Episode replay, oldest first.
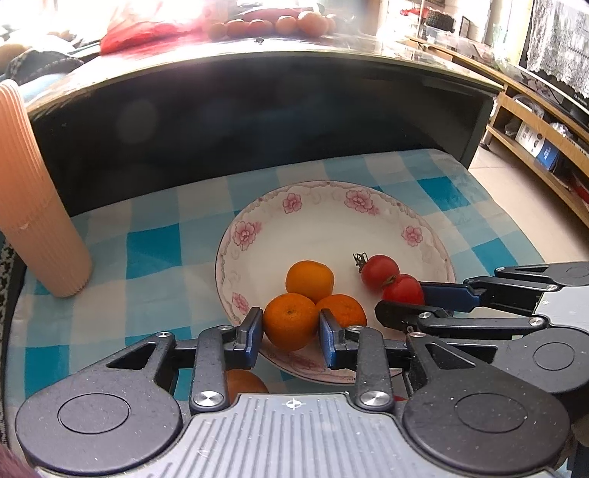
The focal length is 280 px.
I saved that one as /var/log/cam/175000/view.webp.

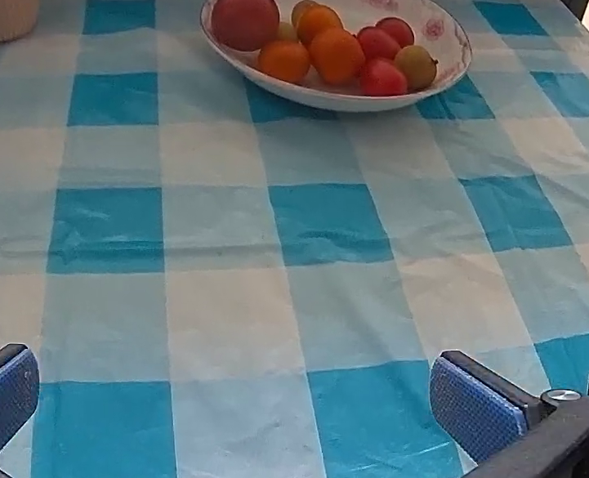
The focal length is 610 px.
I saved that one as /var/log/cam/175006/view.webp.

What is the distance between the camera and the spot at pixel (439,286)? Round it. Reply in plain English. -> The depth is 29 cm.
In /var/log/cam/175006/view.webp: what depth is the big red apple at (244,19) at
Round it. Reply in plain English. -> 35 cm or so.
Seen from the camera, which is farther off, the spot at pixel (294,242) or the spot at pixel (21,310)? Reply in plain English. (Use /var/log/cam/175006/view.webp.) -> Probably the spot at pixel (294,242).
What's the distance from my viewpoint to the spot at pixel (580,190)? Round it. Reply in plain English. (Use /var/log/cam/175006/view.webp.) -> Roughly 35 cm from the viewpoint.
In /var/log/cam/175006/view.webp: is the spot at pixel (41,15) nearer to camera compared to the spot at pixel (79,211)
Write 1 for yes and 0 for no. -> 0
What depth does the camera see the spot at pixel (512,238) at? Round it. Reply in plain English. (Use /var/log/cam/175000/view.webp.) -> Close to 27 cm.
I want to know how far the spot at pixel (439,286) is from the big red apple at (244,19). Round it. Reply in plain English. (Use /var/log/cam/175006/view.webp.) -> 20 cm or so.
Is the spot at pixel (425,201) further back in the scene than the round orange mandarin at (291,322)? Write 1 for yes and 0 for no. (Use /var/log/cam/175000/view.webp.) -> 1
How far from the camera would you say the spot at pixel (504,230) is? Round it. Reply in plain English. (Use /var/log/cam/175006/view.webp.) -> 32 cm or so.
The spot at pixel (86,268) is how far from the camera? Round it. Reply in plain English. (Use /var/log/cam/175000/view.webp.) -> Roughly 20 cm from the viewpoint.
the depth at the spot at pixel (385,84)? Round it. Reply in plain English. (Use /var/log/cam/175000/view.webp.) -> I'd say 27 cm.
